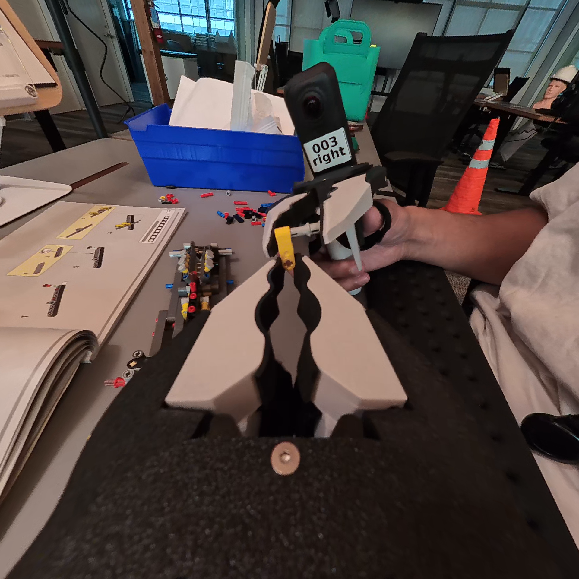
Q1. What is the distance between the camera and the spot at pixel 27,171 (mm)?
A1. Approximately 456 millimeters.

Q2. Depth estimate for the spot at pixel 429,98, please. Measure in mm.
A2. 1010 millimeters or so.

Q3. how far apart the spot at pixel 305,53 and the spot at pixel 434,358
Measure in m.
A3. It's about 1.493 meters.

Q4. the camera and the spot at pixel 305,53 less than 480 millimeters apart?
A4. No

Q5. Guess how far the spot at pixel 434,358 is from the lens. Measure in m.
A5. The depth is 0.207 meters.

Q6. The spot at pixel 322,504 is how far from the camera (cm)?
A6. 4.4 centimeters or so.

